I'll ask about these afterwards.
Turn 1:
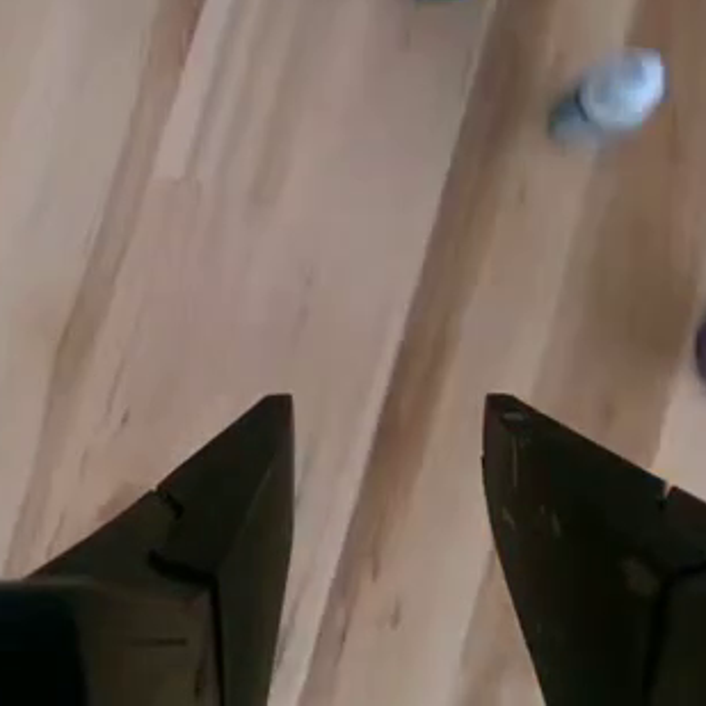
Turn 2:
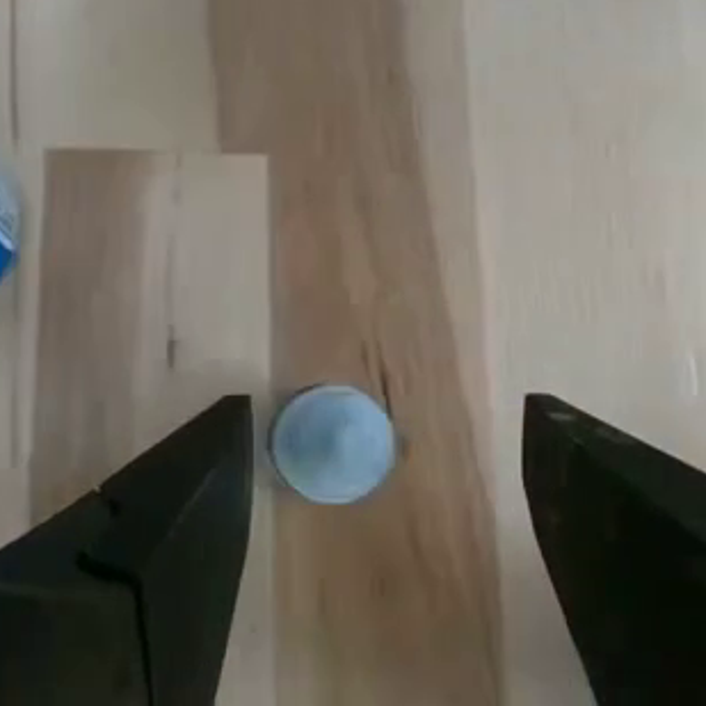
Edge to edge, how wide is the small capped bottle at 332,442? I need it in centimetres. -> 2.4 cm
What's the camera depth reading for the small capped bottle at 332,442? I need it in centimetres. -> 13.5 cm
